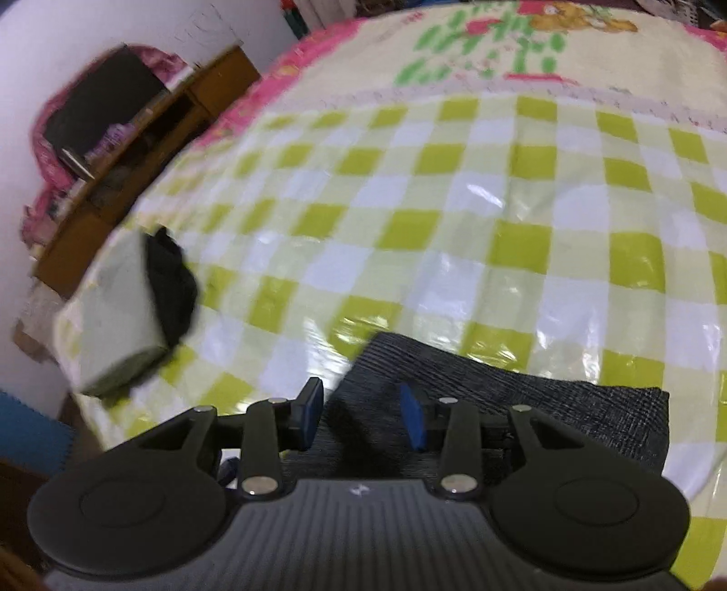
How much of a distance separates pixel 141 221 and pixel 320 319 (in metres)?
0.678

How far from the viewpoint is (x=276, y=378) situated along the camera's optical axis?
0.284m

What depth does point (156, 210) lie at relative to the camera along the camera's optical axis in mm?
658

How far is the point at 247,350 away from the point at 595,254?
0.324m

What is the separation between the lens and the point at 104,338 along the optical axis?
36.6cm

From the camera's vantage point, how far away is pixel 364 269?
12.02 inches

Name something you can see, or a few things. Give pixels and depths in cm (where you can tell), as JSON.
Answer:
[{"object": "pale grey-green folded cloth", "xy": [118, 309], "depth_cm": 38.1}, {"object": "pants", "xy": [545, 408]}, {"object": "checked sheet", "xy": [409, 192], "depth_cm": 34.0}, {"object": "black garment", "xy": [174, 287], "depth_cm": 39.5}]

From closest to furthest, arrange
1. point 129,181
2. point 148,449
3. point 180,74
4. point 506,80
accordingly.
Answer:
1. point 148,449
2. point 506,80
3. point 129,181
4. point 180,74

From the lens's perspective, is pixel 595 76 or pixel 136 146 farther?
pixel 136 146

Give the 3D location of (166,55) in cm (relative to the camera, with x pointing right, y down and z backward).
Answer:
(-106.9, -135.3, -120.3)

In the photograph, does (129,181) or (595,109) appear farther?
(129,181)

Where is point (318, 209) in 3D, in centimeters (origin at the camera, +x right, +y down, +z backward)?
(-5.4, -11.1, -37.4)

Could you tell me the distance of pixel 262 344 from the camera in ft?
1.012

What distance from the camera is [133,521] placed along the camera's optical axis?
39 millimetres

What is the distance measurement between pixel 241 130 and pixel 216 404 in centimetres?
66.5

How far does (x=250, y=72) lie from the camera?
124.5 centimetres

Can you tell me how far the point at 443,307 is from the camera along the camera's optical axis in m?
0.258

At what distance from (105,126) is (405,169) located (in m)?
1.629
